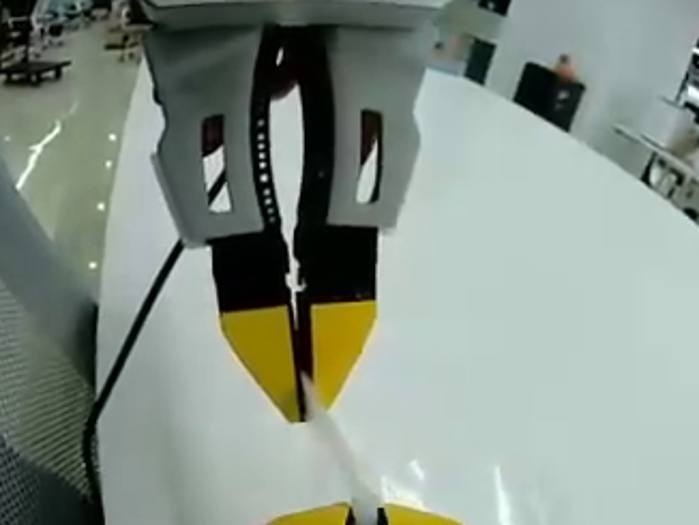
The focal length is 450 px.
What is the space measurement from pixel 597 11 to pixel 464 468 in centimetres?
260.3

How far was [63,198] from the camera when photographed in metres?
1.88

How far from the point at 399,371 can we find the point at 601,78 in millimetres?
2478

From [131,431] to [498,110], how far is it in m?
1.28

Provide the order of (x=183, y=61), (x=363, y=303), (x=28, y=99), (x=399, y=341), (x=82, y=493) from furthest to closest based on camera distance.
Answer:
(x=28, y=99) > (x=399, y=341) > (x=82, y=493) > (x=363, y=303) > (x=183, y=61)

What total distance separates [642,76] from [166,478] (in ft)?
9.11

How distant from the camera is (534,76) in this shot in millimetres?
2045

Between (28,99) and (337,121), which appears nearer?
(337,121)

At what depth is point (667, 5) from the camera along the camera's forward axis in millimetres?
1809

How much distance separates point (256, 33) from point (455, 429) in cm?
24.0

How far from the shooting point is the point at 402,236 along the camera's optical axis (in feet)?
1.45

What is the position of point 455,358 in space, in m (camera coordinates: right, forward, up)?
(0.076, 0.313, -0.069)

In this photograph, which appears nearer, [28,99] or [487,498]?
[487,498]

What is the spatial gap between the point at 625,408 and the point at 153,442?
34.2cm

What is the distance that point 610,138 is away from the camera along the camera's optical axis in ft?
7.13

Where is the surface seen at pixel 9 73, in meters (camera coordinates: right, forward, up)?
(-3.285, 3.176, 1.865)

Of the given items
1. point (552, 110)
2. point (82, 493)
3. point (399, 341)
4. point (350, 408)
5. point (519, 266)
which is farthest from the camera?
point (552, 110)

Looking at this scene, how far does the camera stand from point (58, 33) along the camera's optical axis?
14.237 ft

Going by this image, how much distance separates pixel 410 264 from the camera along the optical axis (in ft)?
1.32

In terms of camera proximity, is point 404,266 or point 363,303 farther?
point 404,266

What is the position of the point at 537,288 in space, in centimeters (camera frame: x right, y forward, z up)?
(18.8, 42.5, -2.5)

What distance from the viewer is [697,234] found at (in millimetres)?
844

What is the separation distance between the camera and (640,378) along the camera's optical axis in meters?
0.34
